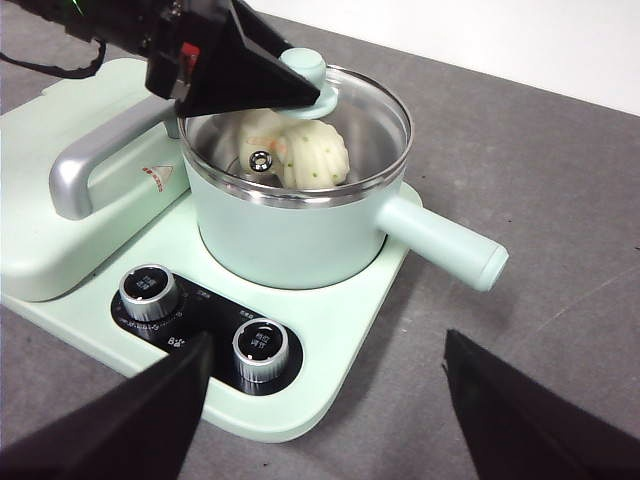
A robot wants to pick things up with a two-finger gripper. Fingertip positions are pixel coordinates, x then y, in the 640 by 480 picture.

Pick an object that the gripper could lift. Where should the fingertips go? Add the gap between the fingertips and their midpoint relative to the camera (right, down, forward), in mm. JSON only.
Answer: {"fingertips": [[214, 358], [307, 350]], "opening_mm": 56, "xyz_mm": [-40, 71, 277]}

